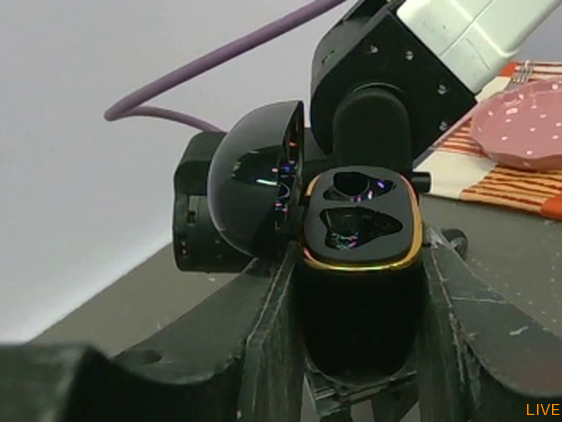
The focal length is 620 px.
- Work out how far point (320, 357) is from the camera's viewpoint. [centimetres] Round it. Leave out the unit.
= 12
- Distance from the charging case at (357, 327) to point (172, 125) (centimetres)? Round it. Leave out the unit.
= 70
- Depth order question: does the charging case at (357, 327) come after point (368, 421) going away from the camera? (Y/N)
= N
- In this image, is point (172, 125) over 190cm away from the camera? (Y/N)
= N
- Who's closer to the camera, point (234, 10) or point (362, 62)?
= point (362, 62)
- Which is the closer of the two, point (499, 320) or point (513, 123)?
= point (499, 320)
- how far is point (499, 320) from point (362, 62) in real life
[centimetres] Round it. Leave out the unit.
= 18
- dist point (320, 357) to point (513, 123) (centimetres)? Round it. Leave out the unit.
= 66
